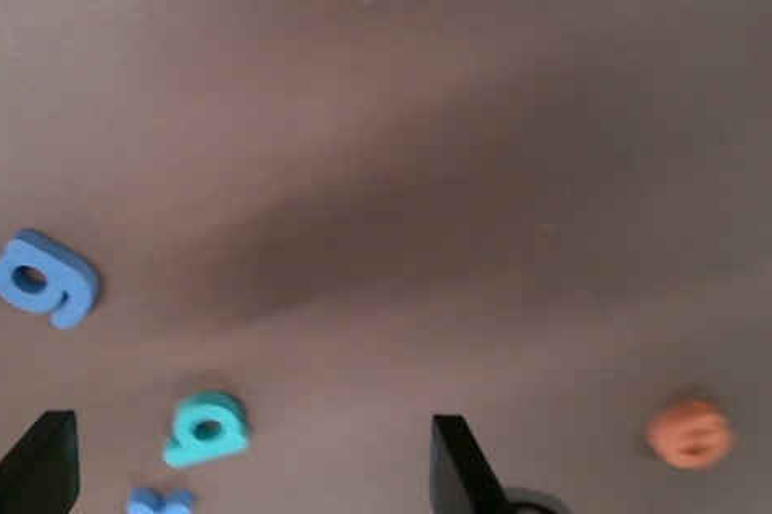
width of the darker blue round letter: 3 cm.
